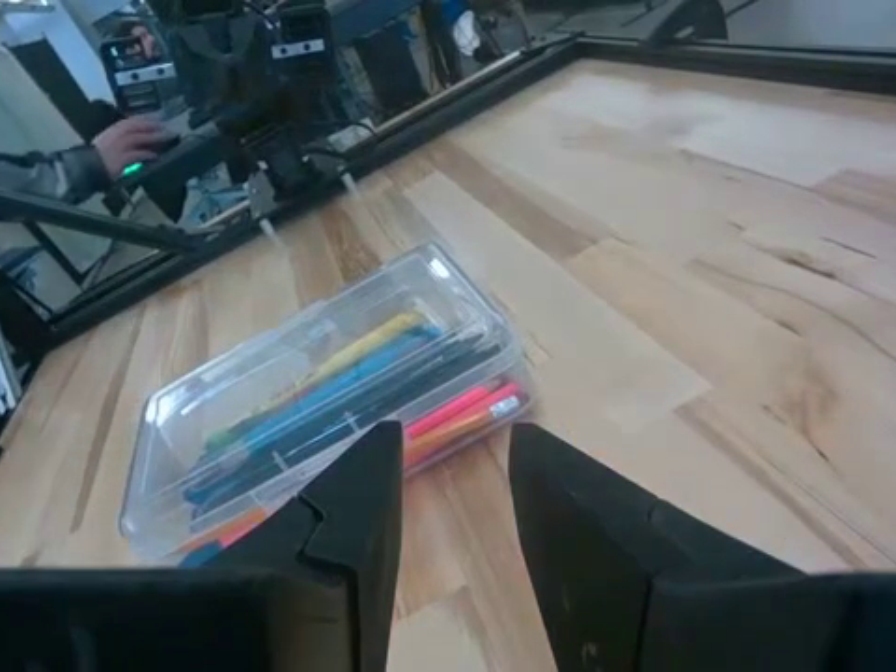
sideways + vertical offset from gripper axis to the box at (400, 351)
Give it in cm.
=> 1.1 centimeters left, then 7.0 centimeters down.
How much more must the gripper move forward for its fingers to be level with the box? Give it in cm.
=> 22.3 centimeters.
